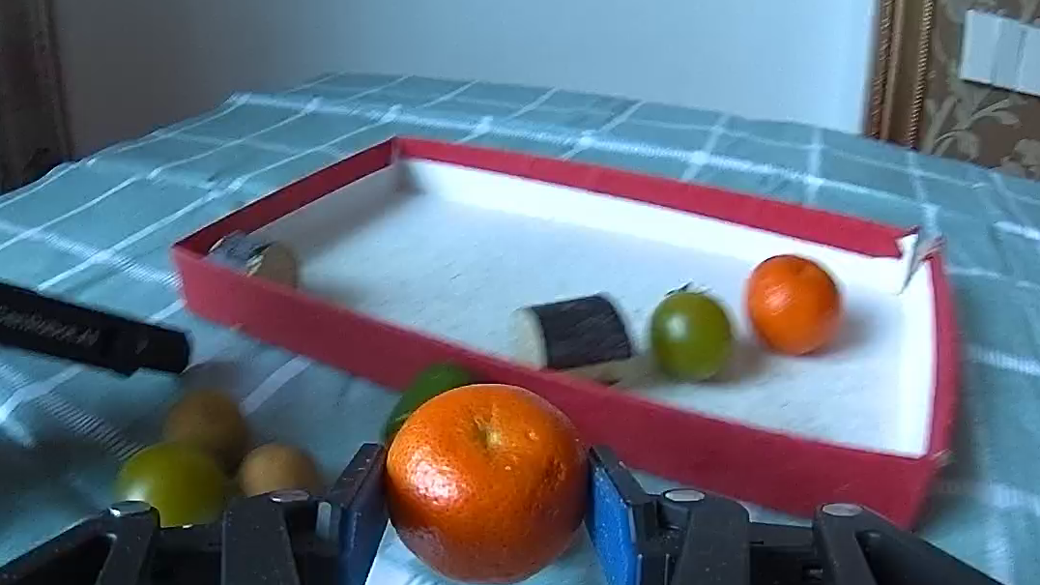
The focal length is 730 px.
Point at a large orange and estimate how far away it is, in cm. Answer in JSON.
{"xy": [486, 482], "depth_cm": 11.5}
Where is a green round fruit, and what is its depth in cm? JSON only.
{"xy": [692, 334], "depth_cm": 26.5}
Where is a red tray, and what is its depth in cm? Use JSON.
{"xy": [726, 454], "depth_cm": 20.9}
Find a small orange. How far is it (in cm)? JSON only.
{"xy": [794, 305], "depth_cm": 27.7}
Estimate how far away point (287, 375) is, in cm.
28.3
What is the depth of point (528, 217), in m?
0.416
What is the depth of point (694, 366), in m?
0.267
